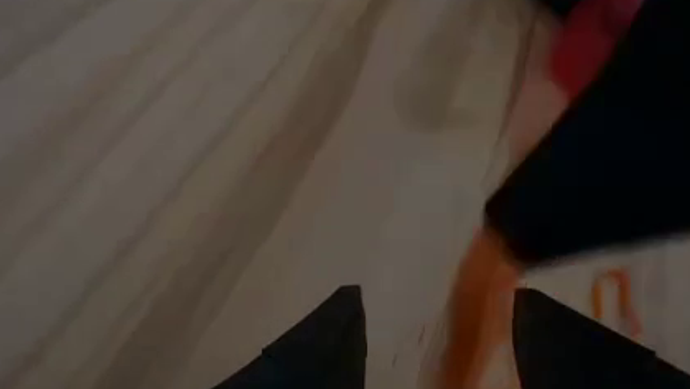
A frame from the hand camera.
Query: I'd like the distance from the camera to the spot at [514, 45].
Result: 486 millimeters
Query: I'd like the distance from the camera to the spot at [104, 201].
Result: 258 millimeters
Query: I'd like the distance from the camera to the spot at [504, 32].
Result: 490 millimeters
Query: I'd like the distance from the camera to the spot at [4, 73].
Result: 270 millimeters
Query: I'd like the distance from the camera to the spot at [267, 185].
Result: 299 millimeters
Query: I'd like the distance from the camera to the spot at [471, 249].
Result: 338 millimeters
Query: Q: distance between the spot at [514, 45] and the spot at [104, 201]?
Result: 379 millimeters
